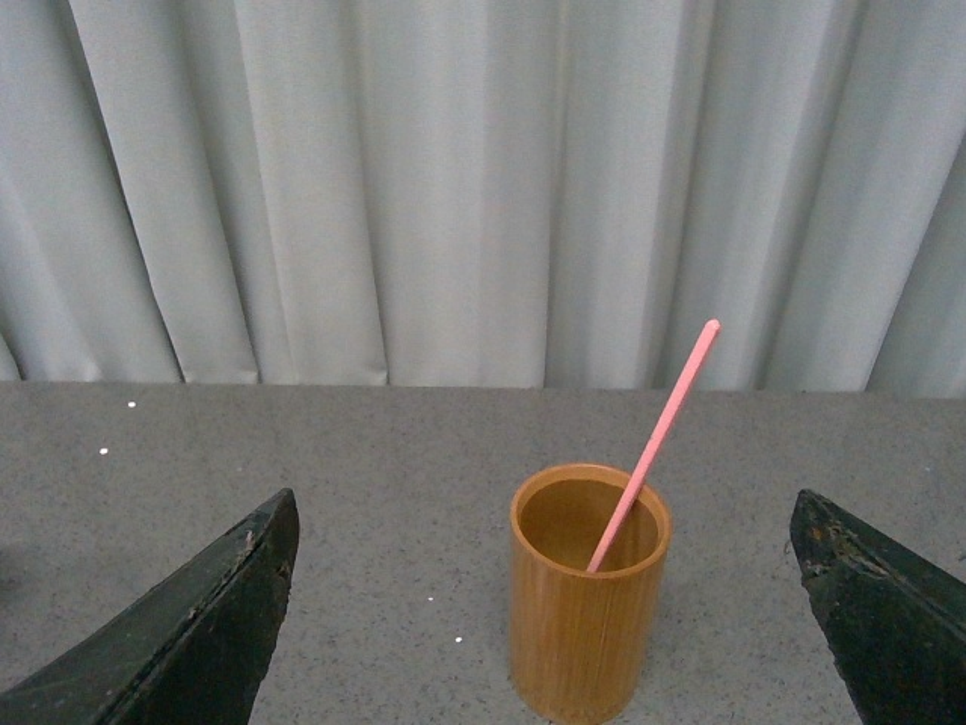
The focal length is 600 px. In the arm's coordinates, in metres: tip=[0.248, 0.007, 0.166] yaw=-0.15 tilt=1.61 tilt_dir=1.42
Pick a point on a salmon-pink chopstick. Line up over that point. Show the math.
Salmon-pink chopstick: at (713, 325)
Where the gripper would land: below the picture
Offset right in the picture ≈ 0.109 m
Offset up in the picture ≈ 0.206 m
Picture right, in the arm's axes = (cos(yaw), sin(yaw)) = (cos(-0.15), sin(-0.15)) = (0.989, -0.149)
Picture up, in the arm's axes = (-sin(yaw), cos(yaw)) = (0.149, 0.989)
Move = offset right × picture right + offset up × picture up = 0.109 × (0.989, -0.149) + 0.206 × (0.149, 0.989) = (0.138, 0.187) m
New position = tip + move = (0.248, 0.007) + (0.138, 0.187) = (0.386, 0.194) m
Length of the move = √(0.138² + 0.187²) = 0.232 m
Lined up already (within 0.02 m)? 0.232 ≥ 0.02, so no
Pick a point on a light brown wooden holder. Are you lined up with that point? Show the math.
Light brown wooden holder: at (578, 623)
Where the gripper would land: below the picture
Offset right in the picture ≈ 0.034 m
Offset up in the picture ≈ 0.125 m
Picture right, in the arm's axes = (cos(yaw), sin(yaw)) = (cos(-0.15), sin(-0.15)) = (0.989, -0.149)
Picture up, in the arm's axes = (-sin(yaw), cos(yaw)) = (0.149, 0.989)
Move = offset right × picture right + offset up × picture up = 0.034 × (0.989, -0.149) + 0.125 × (0.149, 0.989) = (0.052, 0.119) m
New position = tip + move = (0.248, 0.007) + (0.052, 0.119) = (0.300, 0.126) m
Length of the move = √(0.052² + 0.119²) = 0.130 m
Lined up (within 0.02 m)? 0.130 ≥ 0.02, so no
